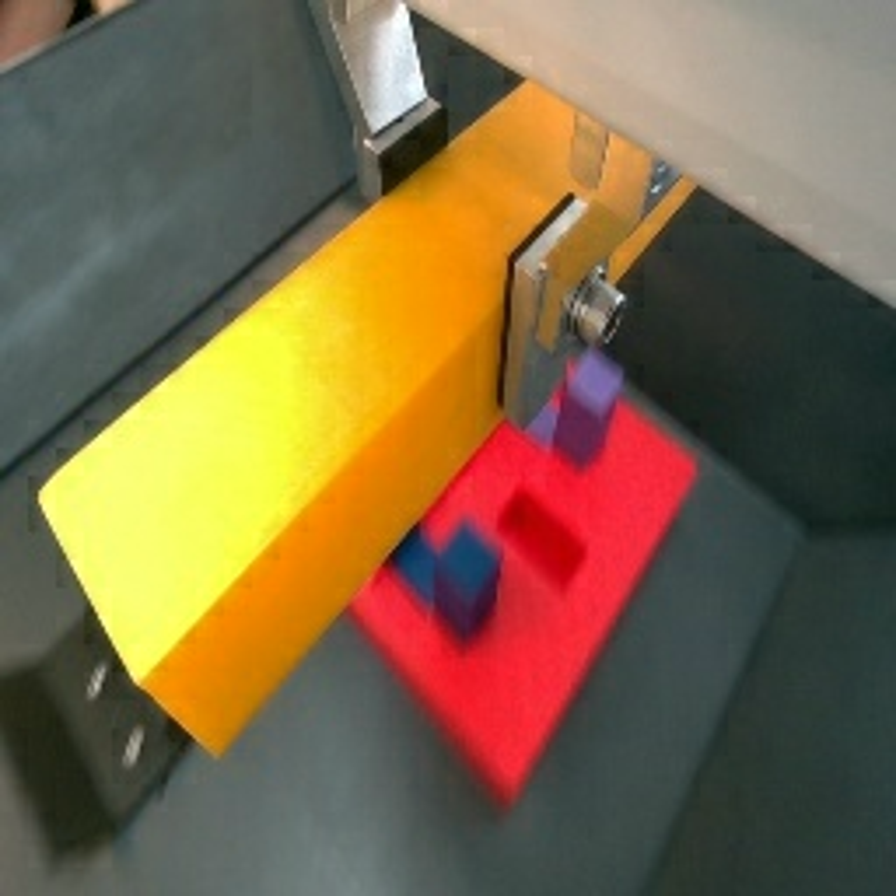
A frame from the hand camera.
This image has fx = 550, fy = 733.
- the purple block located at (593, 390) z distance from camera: 15in
